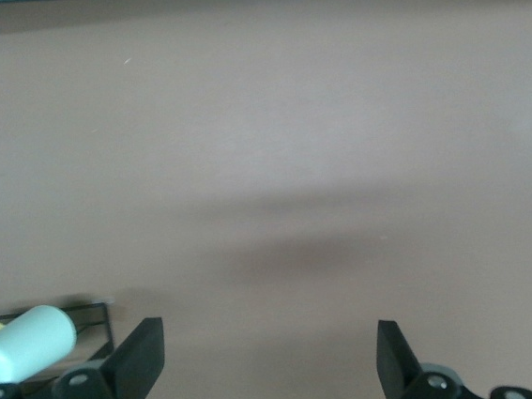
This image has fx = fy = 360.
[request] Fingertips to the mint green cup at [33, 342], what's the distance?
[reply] Around 40.4 cm, I'd say.
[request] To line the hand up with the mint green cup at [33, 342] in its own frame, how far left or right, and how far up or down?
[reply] It's 29.4 cm to the left and 13.8 cm down.
